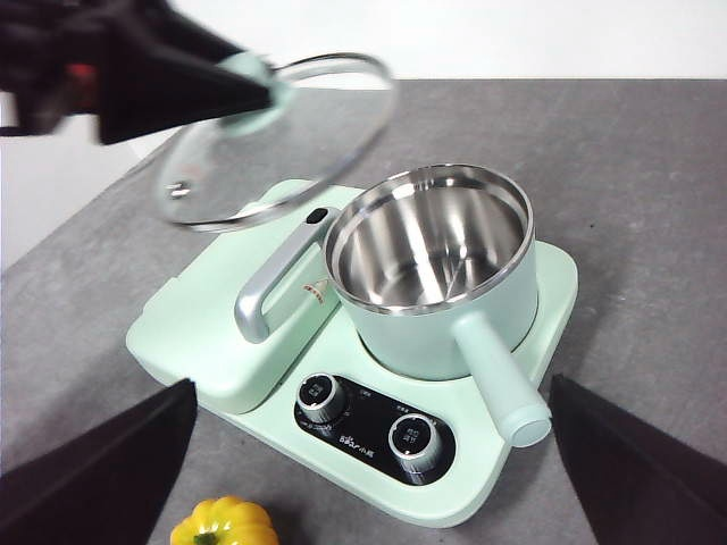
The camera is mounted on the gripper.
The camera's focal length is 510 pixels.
**Question:** Fingertip proximity: the mint-green cylindrical steamer pot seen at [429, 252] or the lid seen at [202, 169]?
**Answer:** the lid

